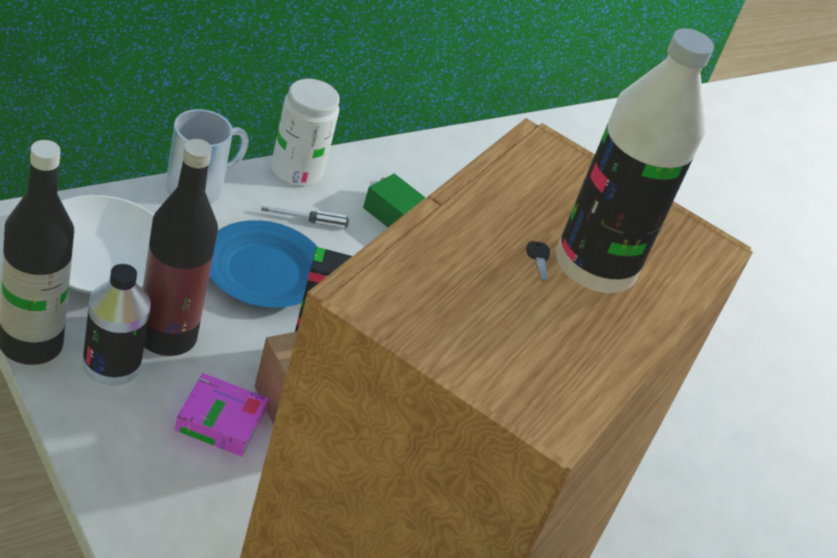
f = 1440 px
> depth from camera for the screwdriver located at 314,217
Depth: 199cm.
> Is the surface at 500,522 in excess of 200cm from the lens?
no
> In this picture, how far from the camera is the jar located at 305,132?
Maybe 198cm.
> Need to know if the surface at 368,221 is further from the camera than the bottle located at 116,328.
yes
> Relative to the camera, is the surface at 304,273 nearer than the surface at 21,143?
yes
